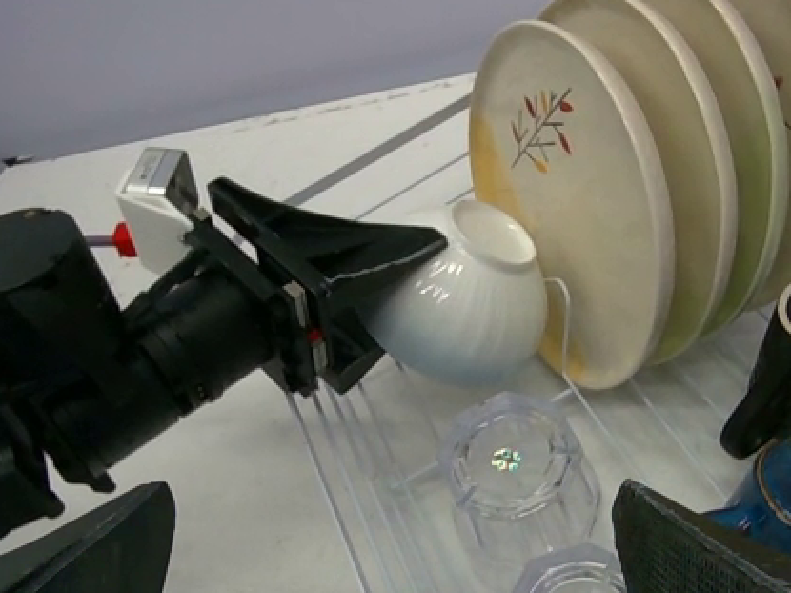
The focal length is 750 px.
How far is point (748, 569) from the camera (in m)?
0.094
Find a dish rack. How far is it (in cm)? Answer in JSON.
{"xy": [652, 428], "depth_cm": 45.2}
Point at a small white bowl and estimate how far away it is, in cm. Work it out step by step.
Pixel: (462, 321)
Endpoints: (444, 380), (476, 203)
Size in the image = sqrt((476 - 444)**2 + (380 - 203)**2) = 180 px
Physical size ~ 9.9 cm
Distance = focal length * physical size / size in the image = 750 * 9.9 / 180 = 41.2 cm
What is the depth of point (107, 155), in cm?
89.7
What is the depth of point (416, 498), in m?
0.484
